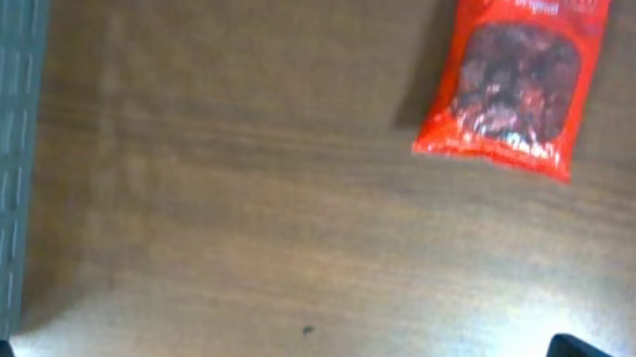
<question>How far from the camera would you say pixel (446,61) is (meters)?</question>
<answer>0.372 meters</answer>
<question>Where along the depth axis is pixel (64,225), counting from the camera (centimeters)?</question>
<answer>38.8 centimeters</answer>
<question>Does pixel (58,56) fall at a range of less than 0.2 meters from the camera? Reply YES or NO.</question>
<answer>NO</answer>
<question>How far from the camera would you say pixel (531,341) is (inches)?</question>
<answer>16.4 inches</answer>
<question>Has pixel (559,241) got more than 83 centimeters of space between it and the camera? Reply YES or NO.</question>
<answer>NO</answer>
